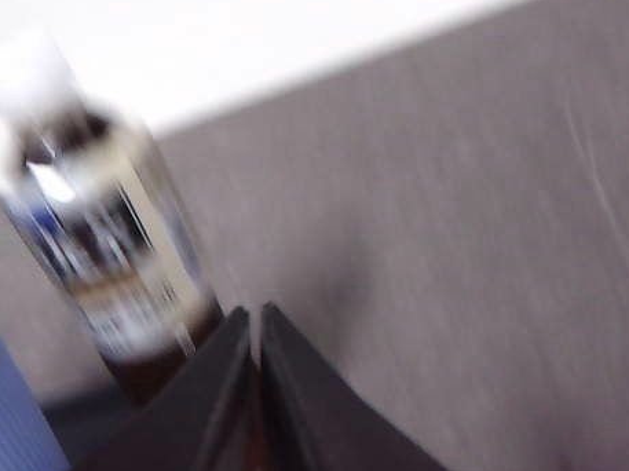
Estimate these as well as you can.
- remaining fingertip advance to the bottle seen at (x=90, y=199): 10 centimetres
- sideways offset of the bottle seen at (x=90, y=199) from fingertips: left 6 centimetres
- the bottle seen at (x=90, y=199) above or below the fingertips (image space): above
